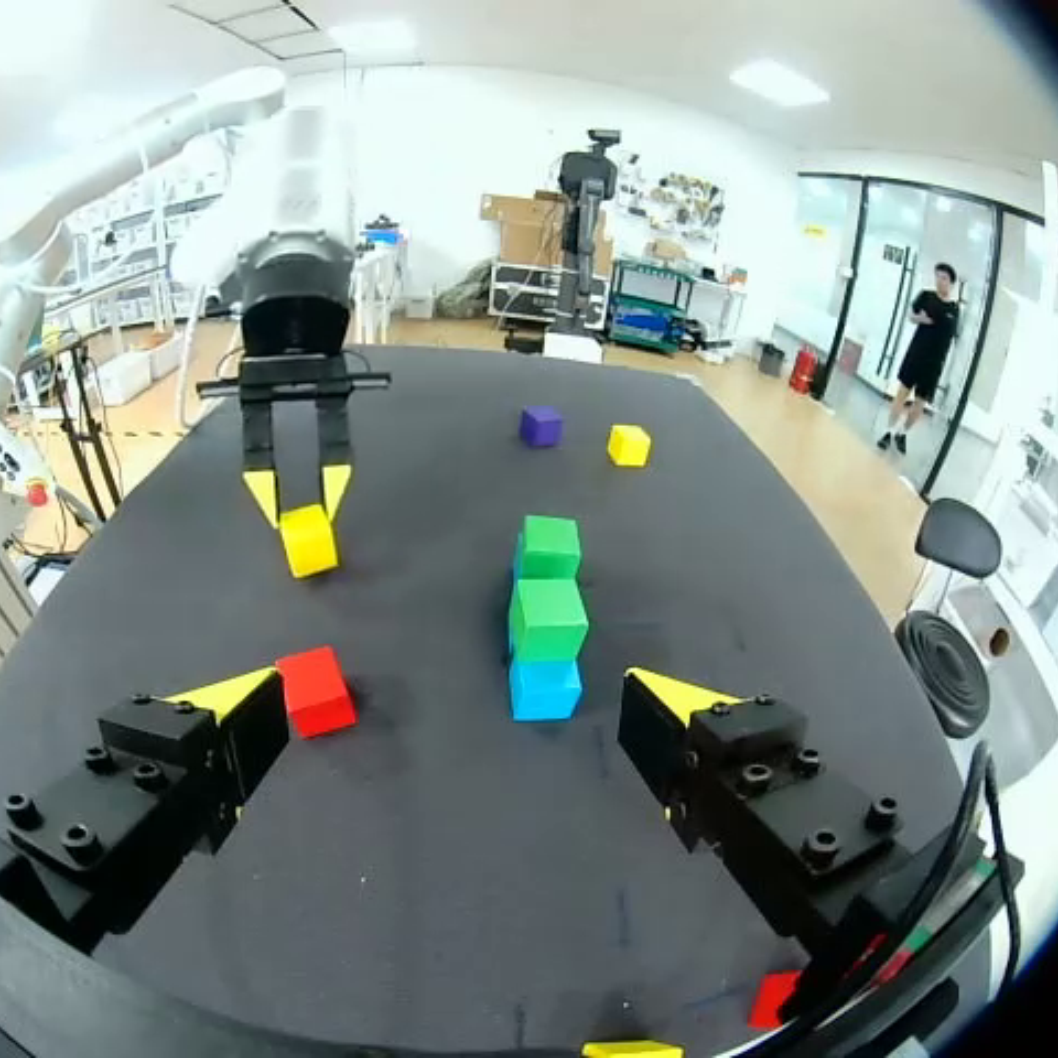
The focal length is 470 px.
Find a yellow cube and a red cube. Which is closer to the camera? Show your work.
Yellow cube: pixel (307, 530), depth ≈ 27.0 cm
Red cube: pixel (316, 693), depth ≈ 19.2 cm
Depths: 19.2 < 27.0
Closer to the camera: red cube
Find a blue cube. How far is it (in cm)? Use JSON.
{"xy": [547, 688], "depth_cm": 20.8}
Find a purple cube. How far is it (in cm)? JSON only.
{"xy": [541, 424], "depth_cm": 43.9}
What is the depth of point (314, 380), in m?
0.290
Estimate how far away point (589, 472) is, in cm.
42.3
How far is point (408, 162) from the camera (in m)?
3.124
